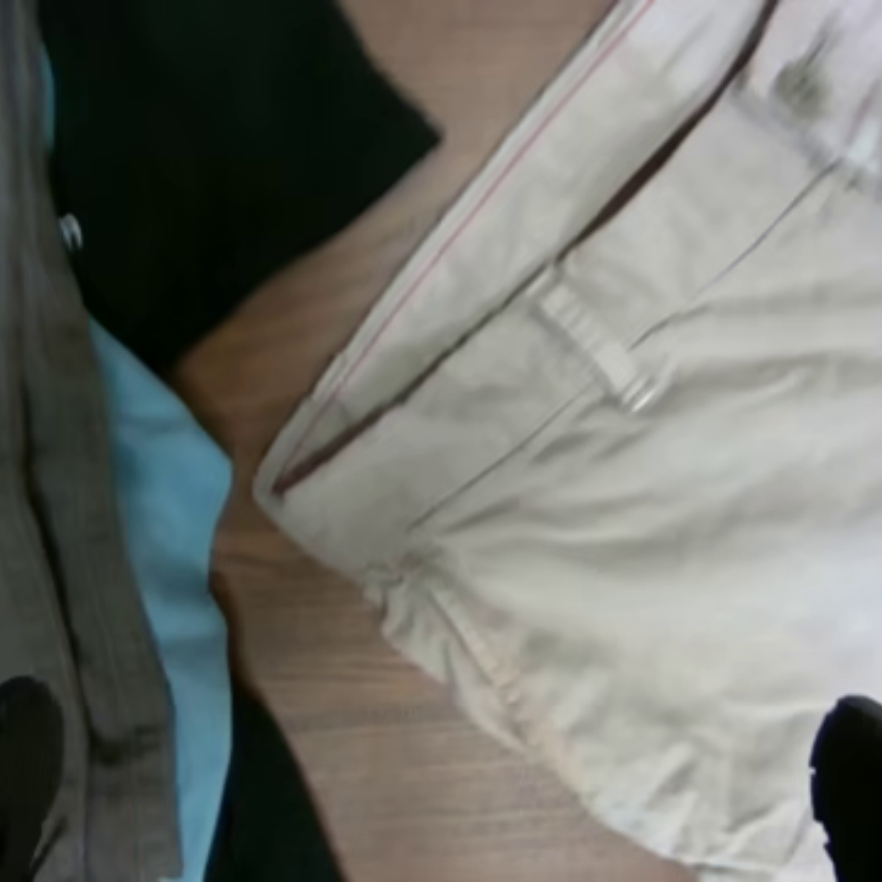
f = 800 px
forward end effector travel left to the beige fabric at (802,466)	19 centimetres.
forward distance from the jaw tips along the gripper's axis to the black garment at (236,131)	20 centimetres.
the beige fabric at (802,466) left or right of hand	Right.
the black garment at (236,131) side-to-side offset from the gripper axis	7 centimetres to the left.
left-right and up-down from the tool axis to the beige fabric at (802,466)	13 centimetres to the right, then 7 centimetres down.
